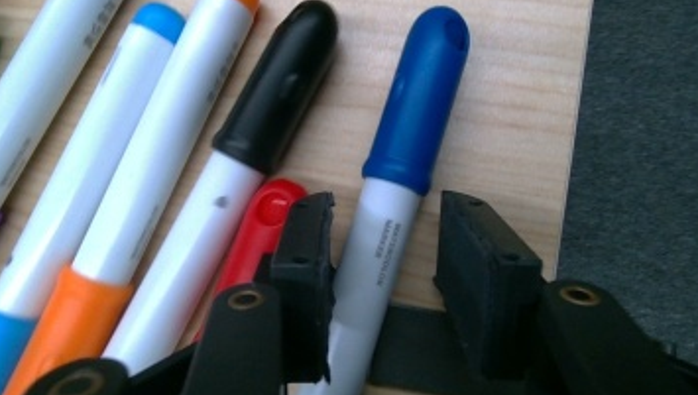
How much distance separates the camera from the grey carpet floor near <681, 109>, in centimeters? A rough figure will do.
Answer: Roughly 73 centimeters.
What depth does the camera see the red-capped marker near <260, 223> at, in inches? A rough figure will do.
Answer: Roughly 4 inches.
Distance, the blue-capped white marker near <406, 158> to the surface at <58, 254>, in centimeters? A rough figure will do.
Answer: Roughly 9 centimeters.
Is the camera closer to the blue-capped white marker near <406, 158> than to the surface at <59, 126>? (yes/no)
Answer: Yes.
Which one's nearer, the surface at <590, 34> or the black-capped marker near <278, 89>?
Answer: The black-capped marker near <278, 89>.
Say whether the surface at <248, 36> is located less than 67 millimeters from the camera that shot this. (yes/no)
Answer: No.
